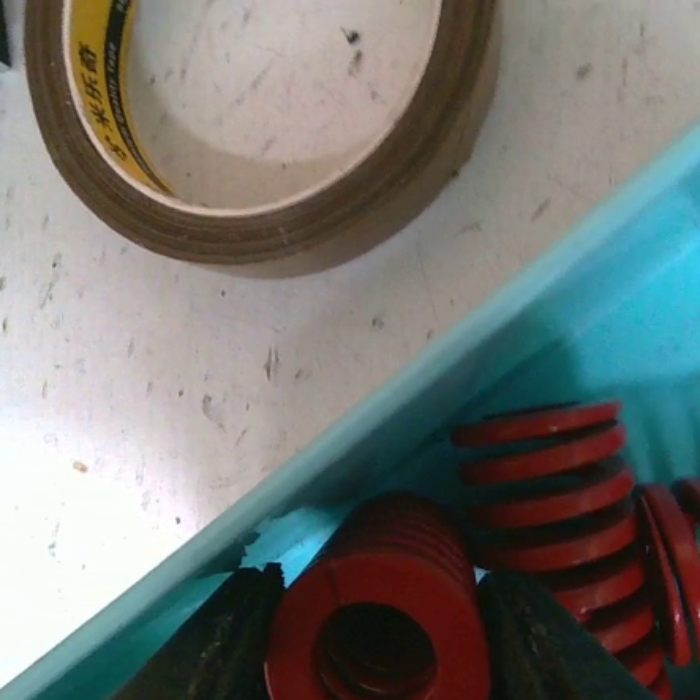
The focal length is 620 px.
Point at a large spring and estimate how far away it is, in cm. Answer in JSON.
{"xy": [376, 662], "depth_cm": 8.8}
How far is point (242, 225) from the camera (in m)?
0.119
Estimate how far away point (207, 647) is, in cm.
6.5
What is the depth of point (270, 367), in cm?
13.9
